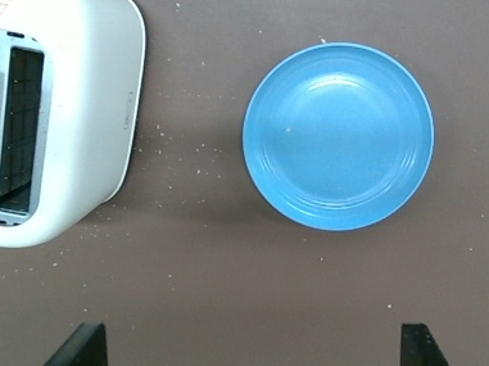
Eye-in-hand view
move to the blue plate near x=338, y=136 in tool frame: 65mm right, 39mm up, 374mm forward
the white toaster above/below tool axis (wrist cam): 95mm up
TCP approach offset of the white toaster: 225mm
required lateral move for the white toaster: left
